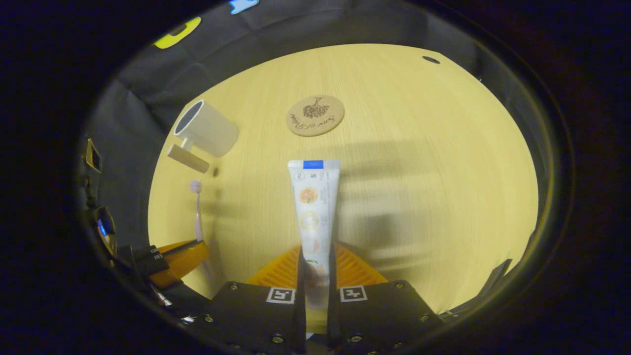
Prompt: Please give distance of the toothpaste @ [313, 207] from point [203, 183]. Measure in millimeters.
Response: about 251 mm

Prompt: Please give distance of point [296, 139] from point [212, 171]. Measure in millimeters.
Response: about 170 mm

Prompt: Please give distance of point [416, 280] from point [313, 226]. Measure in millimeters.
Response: about 142 mm

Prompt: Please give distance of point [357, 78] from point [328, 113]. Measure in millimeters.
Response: about 119 mm

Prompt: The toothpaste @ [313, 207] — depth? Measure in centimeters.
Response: about 10.7 cm

